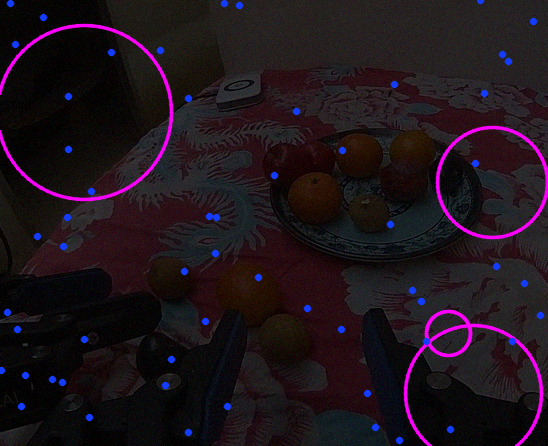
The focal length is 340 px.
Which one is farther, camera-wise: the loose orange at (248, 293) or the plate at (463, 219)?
the plate
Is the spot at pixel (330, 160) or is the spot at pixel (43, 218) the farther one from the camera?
the spot at pixel (43, 218)
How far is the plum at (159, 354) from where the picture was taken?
14.4 cm
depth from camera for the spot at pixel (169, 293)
18.8 cm
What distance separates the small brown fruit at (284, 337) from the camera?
14.6 cm
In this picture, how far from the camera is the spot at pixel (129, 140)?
185.3 cm
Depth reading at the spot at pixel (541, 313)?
13.5 cm
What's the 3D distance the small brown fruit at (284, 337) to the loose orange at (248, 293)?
2.8 cm
